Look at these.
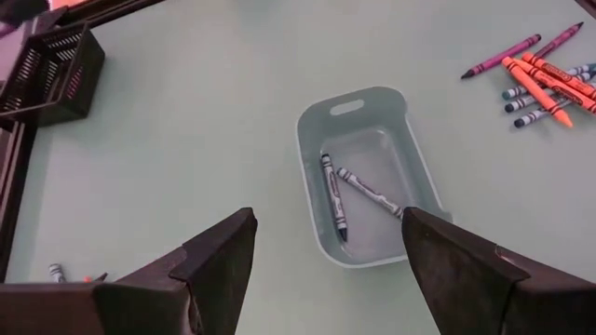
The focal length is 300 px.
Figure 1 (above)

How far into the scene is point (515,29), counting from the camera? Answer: around 33.9 centimetres
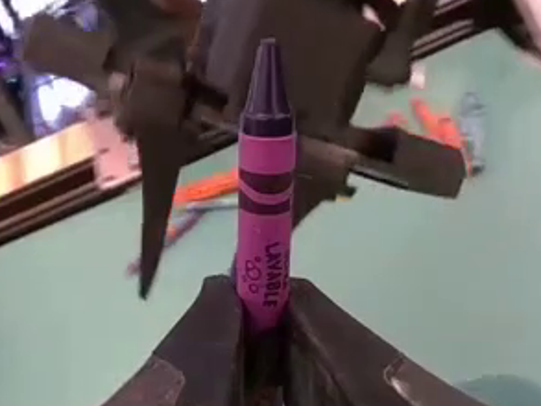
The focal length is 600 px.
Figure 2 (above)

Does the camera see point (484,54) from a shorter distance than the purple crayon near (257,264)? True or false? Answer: false
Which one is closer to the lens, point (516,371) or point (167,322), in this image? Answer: point (516,371)
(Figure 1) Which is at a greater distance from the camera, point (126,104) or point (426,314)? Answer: point (126,104)
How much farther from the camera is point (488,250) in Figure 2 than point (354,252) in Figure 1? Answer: 18.2 centimetres
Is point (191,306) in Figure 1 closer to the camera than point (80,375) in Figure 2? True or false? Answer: true
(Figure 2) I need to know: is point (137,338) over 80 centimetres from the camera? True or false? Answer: false
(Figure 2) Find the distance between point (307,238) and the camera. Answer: around 50.4 centimetres
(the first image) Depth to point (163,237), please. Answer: around 33.1 centimetres
